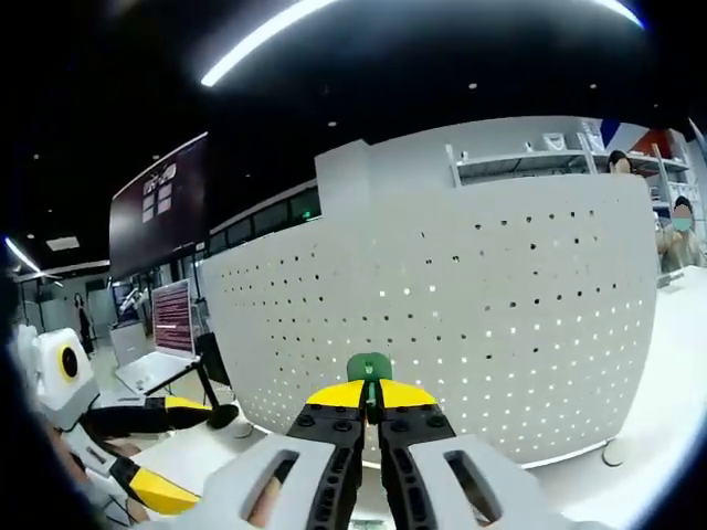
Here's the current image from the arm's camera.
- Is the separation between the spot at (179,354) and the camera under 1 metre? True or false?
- True
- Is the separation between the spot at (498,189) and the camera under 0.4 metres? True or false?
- True
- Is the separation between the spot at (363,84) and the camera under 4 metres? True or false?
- True
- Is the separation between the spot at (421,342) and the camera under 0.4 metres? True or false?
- True
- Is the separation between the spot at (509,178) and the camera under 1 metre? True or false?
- False
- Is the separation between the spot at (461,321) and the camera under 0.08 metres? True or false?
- False
